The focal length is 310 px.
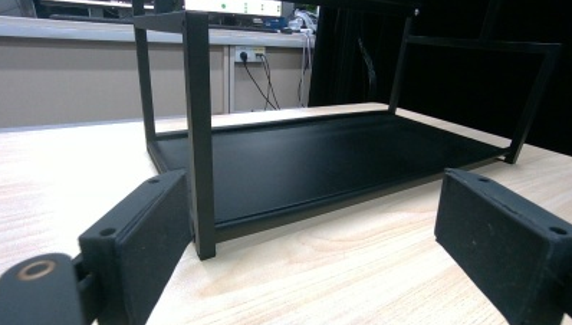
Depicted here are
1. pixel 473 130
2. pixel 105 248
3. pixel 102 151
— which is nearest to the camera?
pixel 105 248

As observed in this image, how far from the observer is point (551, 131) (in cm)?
81.4

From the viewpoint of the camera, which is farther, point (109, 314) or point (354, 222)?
point (354, 222)

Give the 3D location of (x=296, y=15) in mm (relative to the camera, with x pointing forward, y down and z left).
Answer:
(1905, -900, -66)

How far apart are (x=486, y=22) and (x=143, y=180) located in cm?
39.9

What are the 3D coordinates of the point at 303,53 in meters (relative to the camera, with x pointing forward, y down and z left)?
(1.833, -0.637, -0.106)

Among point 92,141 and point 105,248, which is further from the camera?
point 92,141

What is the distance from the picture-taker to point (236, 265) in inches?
9.00

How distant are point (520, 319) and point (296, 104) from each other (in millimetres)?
1922

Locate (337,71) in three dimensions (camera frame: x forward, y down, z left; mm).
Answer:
(1450, -424, -237)

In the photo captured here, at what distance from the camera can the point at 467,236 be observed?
0.081 meters

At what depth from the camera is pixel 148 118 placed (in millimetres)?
397

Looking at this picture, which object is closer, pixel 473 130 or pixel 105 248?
pixel 105 248

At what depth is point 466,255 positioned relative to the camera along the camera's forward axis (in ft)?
0.268

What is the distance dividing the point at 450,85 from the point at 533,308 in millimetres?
1138

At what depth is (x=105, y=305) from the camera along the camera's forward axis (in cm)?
6.8

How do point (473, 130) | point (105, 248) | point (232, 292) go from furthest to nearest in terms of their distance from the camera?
1. point (473, 130)
2. point (232, 292)
3. point (105, 248)

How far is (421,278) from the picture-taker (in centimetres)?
23.1

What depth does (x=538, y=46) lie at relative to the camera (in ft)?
0.986

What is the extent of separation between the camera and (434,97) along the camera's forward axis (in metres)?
1.093

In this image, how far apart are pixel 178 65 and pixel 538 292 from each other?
154.1 cm

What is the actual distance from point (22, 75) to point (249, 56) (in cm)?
95.5

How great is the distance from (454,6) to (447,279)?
41.91 inches
